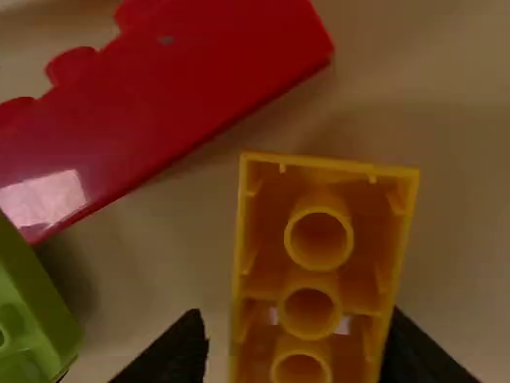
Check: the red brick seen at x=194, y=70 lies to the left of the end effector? Yep
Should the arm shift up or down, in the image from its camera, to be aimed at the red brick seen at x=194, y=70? Up
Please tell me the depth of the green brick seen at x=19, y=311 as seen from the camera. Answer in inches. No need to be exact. 3 inches
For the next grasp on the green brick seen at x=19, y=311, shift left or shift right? Left
